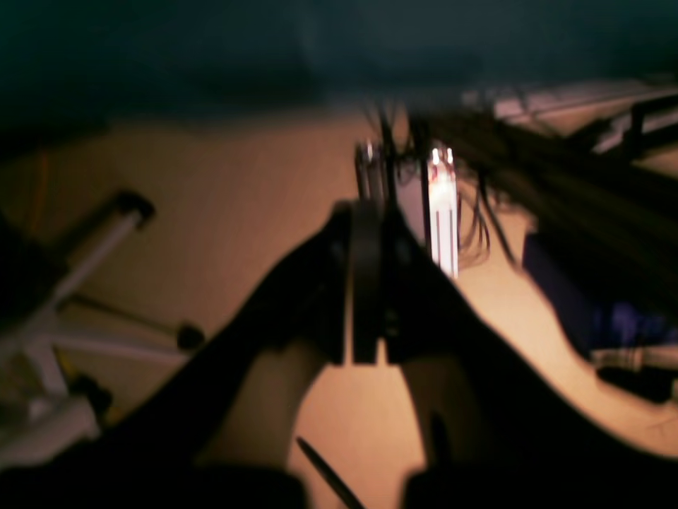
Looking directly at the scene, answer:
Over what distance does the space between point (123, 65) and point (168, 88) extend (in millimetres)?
11

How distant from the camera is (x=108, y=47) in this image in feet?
0.34

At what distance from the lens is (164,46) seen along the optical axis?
103 millimetres

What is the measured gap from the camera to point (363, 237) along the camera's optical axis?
94 mm

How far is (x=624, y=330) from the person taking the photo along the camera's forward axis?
0.23m

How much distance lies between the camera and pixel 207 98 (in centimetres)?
11.4

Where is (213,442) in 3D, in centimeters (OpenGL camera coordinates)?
(-1.6, -2.5, -5.1)

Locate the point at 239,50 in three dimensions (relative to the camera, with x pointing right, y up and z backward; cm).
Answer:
(-2.6, 5.4, -10.4)

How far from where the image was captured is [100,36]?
0.10 meters

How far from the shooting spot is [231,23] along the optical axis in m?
0.10

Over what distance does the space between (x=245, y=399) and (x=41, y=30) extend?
4.26 inches

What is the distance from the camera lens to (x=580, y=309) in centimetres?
24.5

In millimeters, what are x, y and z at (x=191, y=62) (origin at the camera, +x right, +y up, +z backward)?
(-39, 51, -106)

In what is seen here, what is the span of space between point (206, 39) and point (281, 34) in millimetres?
19

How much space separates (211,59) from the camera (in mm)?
105
